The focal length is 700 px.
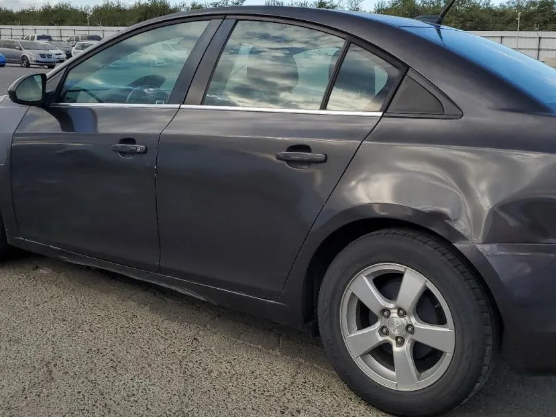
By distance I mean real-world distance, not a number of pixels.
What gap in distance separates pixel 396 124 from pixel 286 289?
86 centimetres

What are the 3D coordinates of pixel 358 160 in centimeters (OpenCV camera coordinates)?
(32, -19, 280)

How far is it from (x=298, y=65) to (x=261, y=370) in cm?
141

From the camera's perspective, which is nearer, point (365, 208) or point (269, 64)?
point (365, 208)

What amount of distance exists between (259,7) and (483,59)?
3.90 ft

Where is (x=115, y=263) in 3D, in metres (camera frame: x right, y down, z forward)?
(-0.85, 0.28, 3.75)

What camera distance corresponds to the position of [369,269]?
2780 mm

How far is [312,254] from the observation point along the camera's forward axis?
294cm

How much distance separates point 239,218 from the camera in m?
3.15

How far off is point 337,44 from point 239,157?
66cm

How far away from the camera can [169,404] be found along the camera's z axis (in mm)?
2949

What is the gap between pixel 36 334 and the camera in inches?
143

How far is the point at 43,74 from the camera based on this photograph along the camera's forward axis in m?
4.22

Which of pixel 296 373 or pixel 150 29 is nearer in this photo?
pixel 296 373

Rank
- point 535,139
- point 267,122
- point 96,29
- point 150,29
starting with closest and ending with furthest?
point 535,139 → point 267,122 → point 150,29 → point 96,29

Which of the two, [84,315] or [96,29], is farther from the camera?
[96,29]

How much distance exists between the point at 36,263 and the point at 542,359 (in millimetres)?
3392

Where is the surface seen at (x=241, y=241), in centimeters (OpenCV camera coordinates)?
(-16, 15, 317)

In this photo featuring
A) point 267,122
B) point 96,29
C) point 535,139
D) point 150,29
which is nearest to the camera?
point 535,139

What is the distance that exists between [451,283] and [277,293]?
0.85 metres

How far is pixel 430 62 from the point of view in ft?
9.18

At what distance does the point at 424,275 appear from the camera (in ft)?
8.61

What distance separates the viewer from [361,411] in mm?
2899
